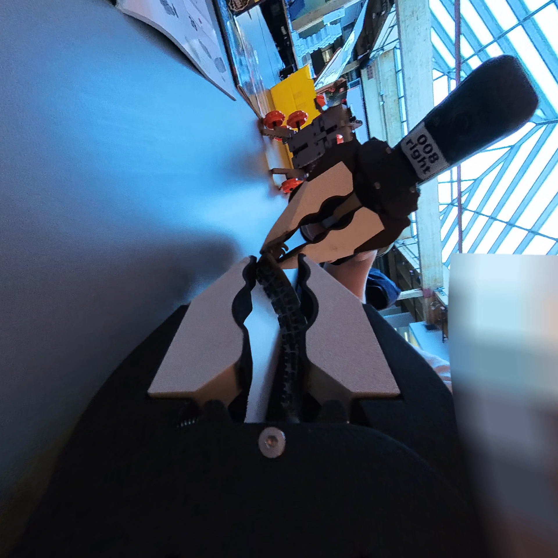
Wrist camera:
**Tell me the distance between the surface at (97, 24) and the yellow box at pixel (292, 90). In mm, please. Roughly is fine. Spell it out.**
five hundred sixty-nine millimetres

**the depth at the yellow box at pixel (292, 90)? In mm, please. Roughly is fine. Spell it out.**
five hundred sixty millimetres

**whats closer to the camera the surface at (290, 163) or the surface at (44, 300)**
the surface at (44, 300)

**The surface at (97, 24) — depth? In mm, please. Roughly is fine. Spell it out.**
one hundred eleven millimetres

